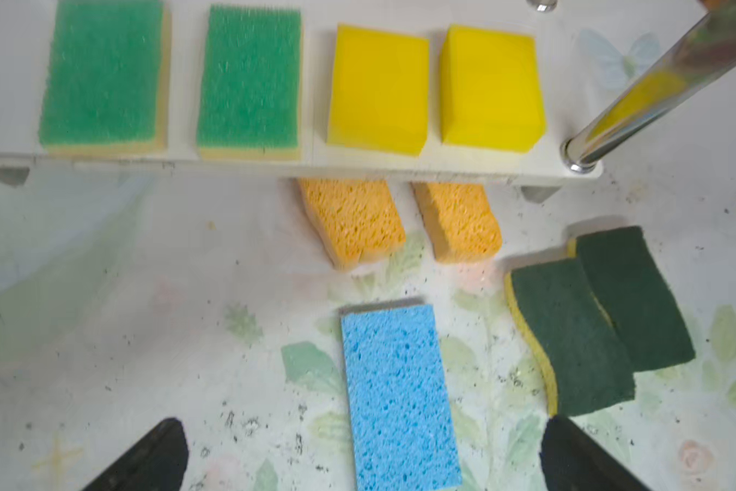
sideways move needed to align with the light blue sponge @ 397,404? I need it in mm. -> 25 to the right
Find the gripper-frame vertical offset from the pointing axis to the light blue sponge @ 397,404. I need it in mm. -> 141 down
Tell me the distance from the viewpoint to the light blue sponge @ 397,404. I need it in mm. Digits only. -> 272
